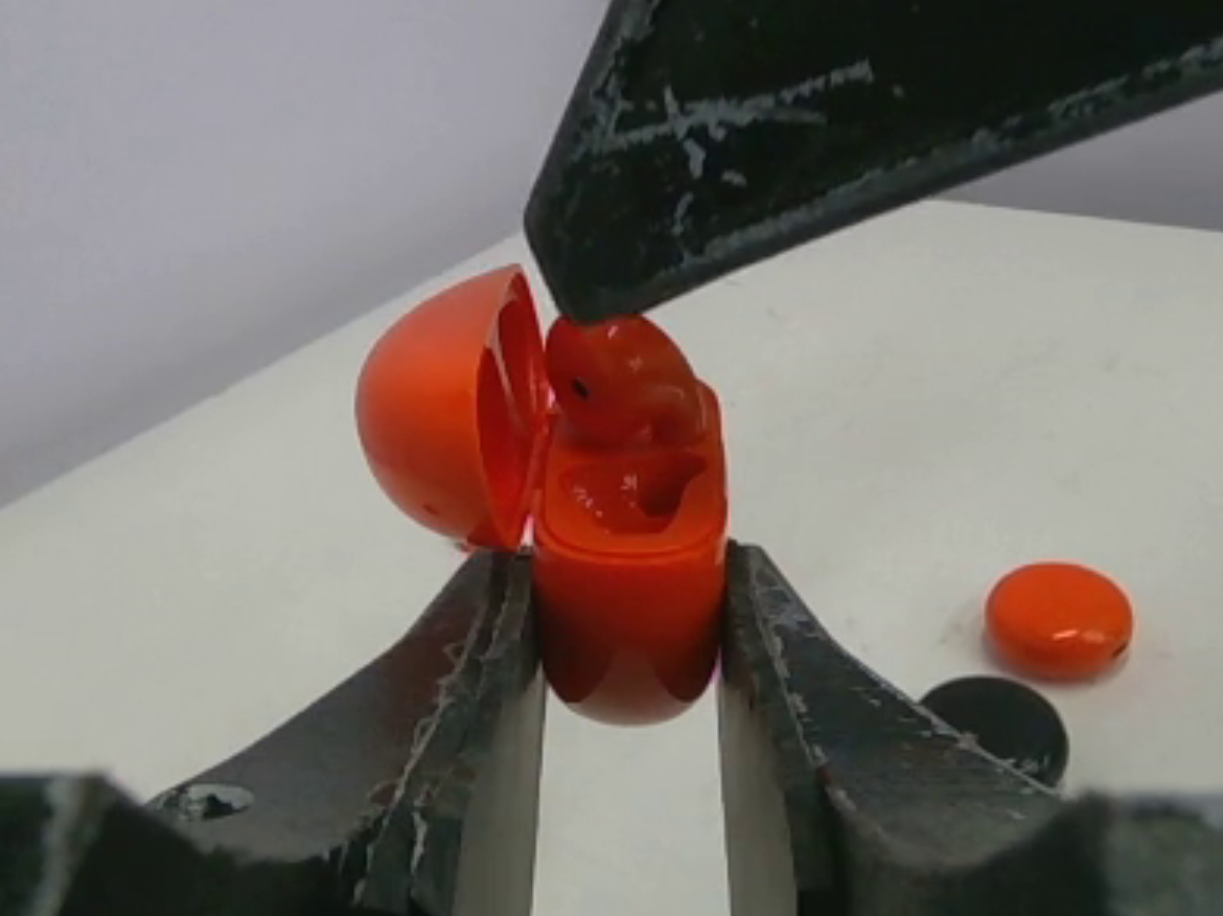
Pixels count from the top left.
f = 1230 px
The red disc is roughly 0.047 m across.
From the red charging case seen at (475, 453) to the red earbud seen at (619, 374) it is 0.024 m.
